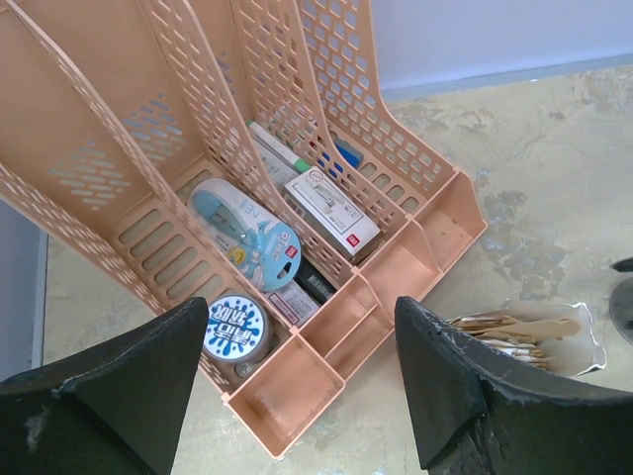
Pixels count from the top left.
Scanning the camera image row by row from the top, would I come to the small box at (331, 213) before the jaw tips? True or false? true
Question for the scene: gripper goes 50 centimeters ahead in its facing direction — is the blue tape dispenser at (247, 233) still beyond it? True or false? false
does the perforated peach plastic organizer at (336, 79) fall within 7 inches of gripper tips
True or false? false
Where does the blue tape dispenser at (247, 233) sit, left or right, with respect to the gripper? left
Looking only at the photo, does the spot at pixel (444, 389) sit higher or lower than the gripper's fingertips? lower
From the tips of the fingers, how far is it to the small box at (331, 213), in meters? about 0.286 meters
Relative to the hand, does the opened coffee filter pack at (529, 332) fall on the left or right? right
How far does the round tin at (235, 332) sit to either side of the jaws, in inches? 2.8 inches left
